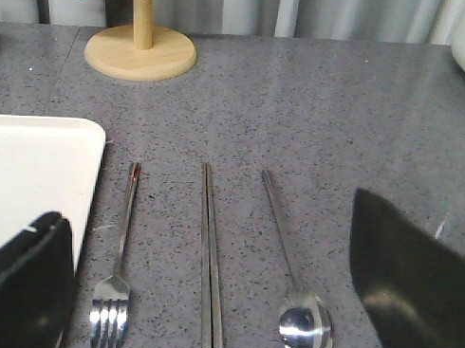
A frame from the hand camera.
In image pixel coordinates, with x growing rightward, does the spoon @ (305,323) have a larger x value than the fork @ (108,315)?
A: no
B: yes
B
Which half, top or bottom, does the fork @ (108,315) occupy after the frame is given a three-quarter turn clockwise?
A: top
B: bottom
B
